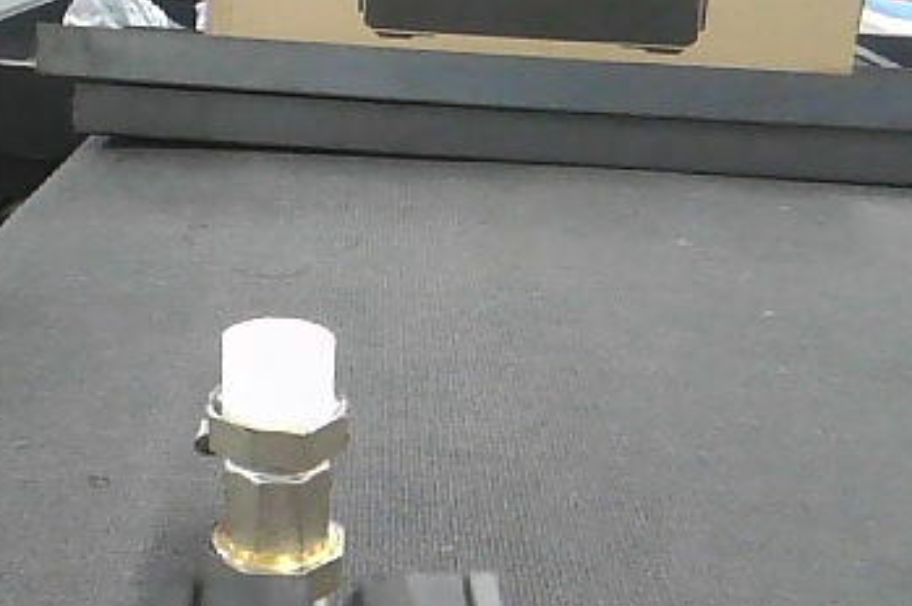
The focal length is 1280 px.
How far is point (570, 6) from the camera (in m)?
0.924
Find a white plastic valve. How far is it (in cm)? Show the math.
Pixel: (275, 361)
Edges: (220, 376), (333, 376)
Span in the image = 333 - 220 = 113 px
Real span: about 3.2 cm
Depth = focal length * real span / span in the image = 1280 * 3.2 / 113 = 36.2 cm
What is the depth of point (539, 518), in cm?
46.3
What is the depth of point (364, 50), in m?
0.915
